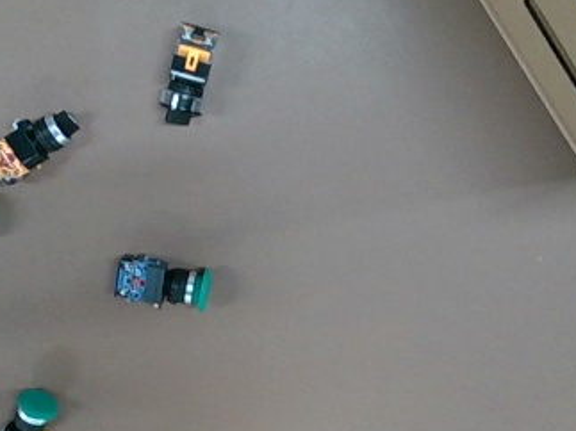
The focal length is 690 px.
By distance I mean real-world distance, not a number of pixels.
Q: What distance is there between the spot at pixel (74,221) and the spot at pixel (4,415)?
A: 20.3 centimetres
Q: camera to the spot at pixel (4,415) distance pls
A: 61.5 centimetres
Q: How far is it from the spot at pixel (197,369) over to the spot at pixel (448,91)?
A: 32.3 centimetres
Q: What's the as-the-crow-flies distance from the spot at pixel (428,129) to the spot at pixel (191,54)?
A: 20.4 centimetres
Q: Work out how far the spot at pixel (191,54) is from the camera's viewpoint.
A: 53.1 centimetres
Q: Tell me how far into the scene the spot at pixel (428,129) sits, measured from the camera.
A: 59.0 centimetres
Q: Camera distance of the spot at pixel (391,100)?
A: 58.3 centimetres
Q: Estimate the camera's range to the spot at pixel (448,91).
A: 58.5 centimetres
